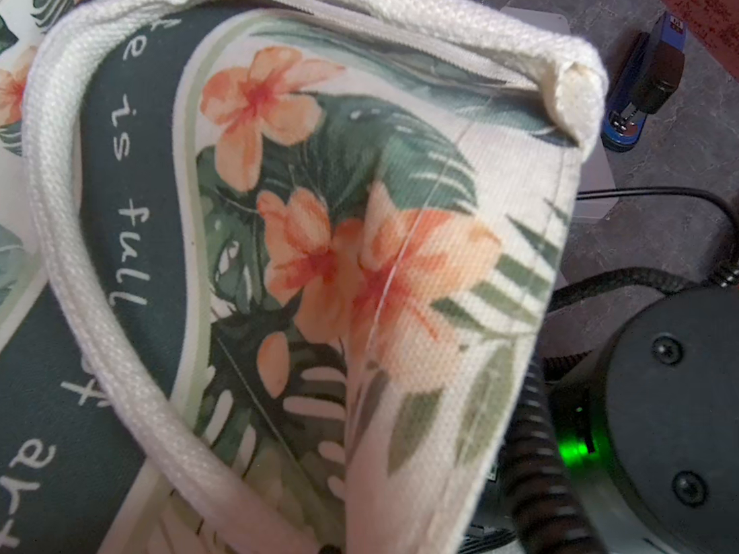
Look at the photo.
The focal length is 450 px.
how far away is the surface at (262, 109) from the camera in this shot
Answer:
The camera is 0.130 metres from the surface at (262, 109).
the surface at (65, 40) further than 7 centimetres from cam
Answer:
Yep.
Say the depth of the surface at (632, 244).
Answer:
0.380 metres, roughly.
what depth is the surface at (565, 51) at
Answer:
It's roughly 0.108 metres from the lens.
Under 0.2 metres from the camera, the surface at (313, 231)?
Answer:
Yep.
